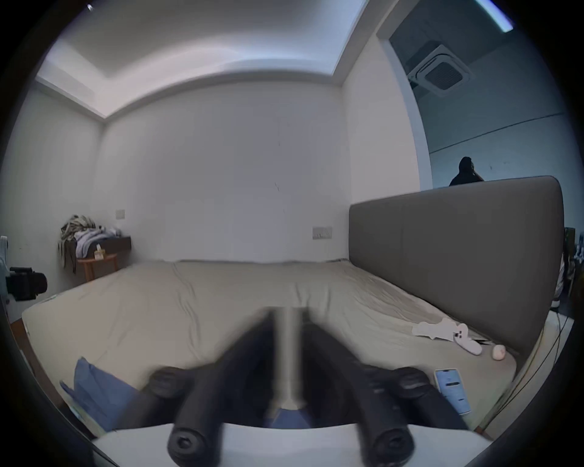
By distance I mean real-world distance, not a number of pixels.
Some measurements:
distance from point (369, 308) to point (210, 296) = 74 centimetres
sensor-to-point (336, 147) distance = 146 centimetres
distance camera to point (197, 194) = 138 centimetres
distance from camera to point (328, 148) = 146 centimetres
distance camera to point (210, 296) = 76 centimetres
point (336, 147) / point (328, 148) distance = 9 centimetres
point (369, 308) depth = 63 centimetres
